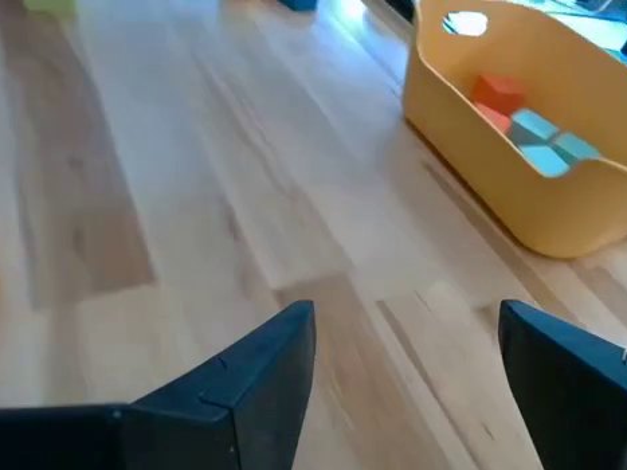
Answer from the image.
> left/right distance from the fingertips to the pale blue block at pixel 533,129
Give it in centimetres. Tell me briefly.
Estimate: 10.4 cm to the right.
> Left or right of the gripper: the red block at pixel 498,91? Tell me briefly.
Should be right.
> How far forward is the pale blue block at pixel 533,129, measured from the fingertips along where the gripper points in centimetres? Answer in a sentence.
That'd be 22.3 cm.
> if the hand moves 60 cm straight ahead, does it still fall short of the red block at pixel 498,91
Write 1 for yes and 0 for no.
0
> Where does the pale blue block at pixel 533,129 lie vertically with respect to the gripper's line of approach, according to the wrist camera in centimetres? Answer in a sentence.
You need 2.2 cm up.
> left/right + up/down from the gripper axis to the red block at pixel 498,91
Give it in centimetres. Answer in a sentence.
Go 8.8 cm to the right and 4.6 cm up.
